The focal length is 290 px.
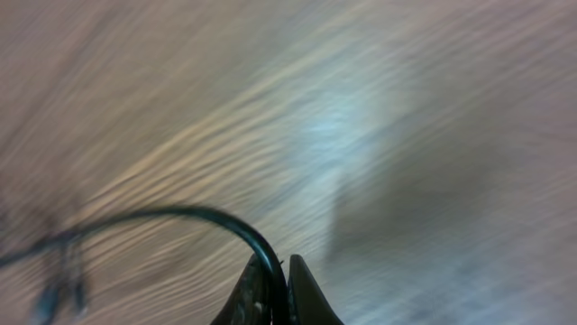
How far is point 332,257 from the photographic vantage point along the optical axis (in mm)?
191

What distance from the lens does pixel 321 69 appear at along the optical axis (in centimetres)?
18.7

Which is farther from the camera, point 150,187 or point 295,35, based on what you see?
point 150,187

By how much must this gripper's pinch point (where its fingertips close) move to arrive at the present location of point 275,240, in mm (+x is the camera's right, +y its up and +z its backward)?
(-7, -20, -107)

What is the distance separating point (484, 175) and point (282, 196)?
12.1 cm

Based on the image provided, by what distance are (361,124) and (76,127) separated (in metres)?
0.234

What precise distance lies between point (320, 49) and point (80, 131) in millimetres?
209

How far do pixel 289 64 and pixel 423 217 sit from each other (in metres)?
0.127

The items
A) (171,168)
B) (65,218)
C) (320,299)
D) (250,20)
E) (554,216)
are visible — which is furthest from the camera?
(65,218)

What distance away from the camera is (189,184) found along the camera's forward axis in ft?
0.714

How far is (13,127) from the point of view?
0.872 feet

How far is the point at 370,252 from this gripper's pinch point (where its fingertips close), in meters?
0.107

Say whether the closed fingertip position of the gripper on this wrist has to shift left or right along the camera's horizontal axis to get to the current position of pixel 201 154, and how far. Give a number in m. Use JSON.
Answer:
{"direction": "left", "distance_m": 0.061}

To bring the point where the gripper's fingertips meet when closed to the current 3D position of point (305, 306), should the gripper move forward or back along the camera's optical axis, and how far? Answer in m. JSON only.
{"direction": "back", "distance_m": 0.032}

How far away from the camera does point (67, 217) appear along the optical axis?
9.97 inches

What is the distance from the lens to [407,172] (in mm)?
176

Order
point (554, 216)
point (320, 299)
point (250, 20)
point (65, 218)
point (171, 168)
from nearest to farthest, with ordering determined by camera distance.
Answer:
point (320, 299)
point (554, 216)
point (250, 20)
point (171, 168)
point (65, 218)

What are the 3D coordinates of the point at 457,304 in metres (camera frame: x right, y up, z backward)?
(0.102, -0.085, -0.172)

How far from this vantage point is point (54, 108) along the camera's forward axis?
0.251m

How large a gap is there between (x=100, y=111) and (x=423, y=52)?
0.243 meters

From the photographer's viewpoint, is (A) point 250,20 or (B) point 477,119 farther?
(A) point 250,20

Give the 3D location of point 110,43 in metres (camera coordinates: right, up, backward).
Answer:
(-0.140, 0.094, -0.232)

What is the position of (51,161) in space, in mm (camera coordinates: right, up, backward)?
(-206, 0, -255)

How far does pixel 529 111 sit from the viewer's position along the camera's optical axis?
158 millimetres

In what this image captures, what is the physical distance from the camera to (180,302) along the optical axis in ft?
0.740

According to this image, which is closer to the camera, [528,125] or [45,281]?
[528,125]

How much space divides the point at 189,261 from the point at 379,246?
0.455ft
